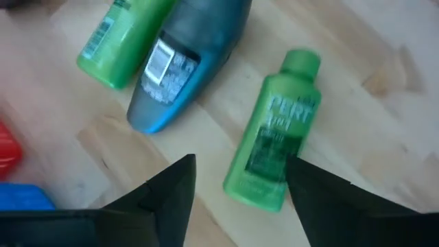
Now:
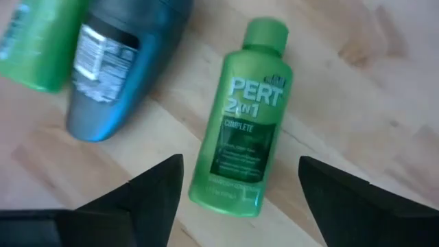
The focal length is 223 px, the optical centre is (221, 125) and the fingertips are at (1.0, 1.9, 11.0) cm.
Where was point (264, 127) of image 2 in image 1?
[292, 139]
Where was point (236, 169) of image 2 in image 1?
[266, 171]
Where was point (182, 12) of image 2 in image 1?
[235, 37]
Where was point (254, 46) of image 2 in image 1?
[291, 72]
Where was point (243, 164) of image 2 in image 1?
[271, 167]
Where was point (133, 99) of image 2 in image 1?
[184, 103]
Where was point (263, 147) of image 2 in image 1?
[290, 155]
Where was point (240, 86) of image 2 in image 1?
[277, 103]
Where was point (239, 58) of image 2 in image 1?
[278, 80]
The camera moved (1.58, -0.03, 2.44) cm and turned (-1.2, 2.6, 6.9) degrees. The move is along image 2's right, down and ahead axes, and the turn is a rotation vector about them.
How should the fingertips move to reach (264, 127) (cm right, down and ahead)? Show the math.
Match in image 1: (292, 139)
Lens distortion: small
Without the rotation = (292, 139) rotated by (1.2, -2.6, -6.9) degrees = (282, 126)
Shift in x = 282 - 264 = 18 px
Pixels from centre = 282 - 221 = 61 px
Depth = (focal length · move right - pixels from centre · move ahead) / shift = (223 · 1.58 - 61 · 2.44) / 18 = (352.34 - 148.84) / 18 = 203.5 / 18 = 11.3 cm
Right of the camera = (x - centre x) · depth / focal length = (264 - 221) · 11.3 / 223 = 2.2 cm
Down from the camera = (y - centre y) · depth / focal length = (127 - 125) · 11.3 / 223 = 0.1 cm
From the fingertips = (right, down, depth) - fingertips = (2.2, 0.1, 11.3) - (1.0, 1.9, 11.0) = (1.2, -1.8, 0.3) cm
Would the fingertips close on that exact spot? maybe
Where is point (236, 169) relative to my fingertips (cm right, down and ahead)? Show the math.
Match in image 1: (266, 171)
Lens distortion: small
Without the rotation = (266, 171) rotated by (1.2, -2.6, -6.9) degrees = (260, 161)
Shift in x = 260 - 236 = 24 px
Pixels from centre = 260 - 221 = 39 px
Depth = (focal length · move right - pixels from centre · move ahead) / shift = (223 · 1.58 - 39 · 2.44) / 24 = (352.34 - 95.16) / 24 = 257.18 / 24 = 10.7 cm
Right of the camera = (x - centre x) · depth / focal length = (236 - 221) · 10.7 / 223 = 0.7 cm
Down from the camera = (y - centre y) · depth / focal length = (169 - 125) · 10.7 / 223 = 2.1 cm
From the fingertips = (right, down, depth) - fingertips = (0.7, 2.1, 10.7) - (1.0, 1.9, 11.0) = (-0.3, 0.2, -0.3) cm
Would the fingertips close on that exact spot? yes
